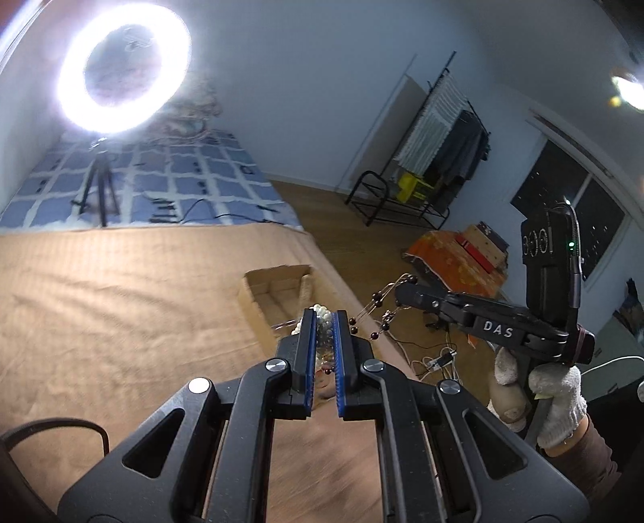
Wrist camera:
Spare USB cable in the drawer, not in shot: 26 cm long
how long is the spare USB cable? 26 cm
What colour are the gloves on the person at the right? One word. White
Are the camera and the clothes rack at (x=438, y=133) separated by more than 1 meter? Yes
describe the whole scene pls A black two-jaw gripper is over a brown-covered table, with beaded strands at its jaws and an open cardboard box below. A lit ring light stands in front of a bed with blue and white checked bedding. On the right, a gloved hand holds another black device, with a clothes rack and a dark window behind it.
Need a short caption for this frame Gripper holding beaded strands above a table
